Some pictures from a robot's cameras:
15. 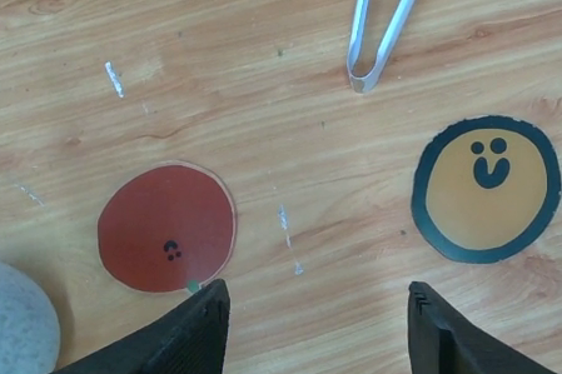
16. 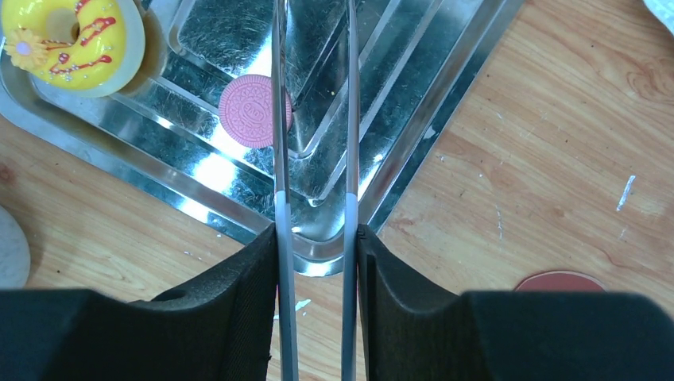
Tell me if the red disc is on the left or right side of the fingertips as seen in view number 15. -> Left
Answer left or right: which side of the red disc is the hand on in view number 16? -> Left
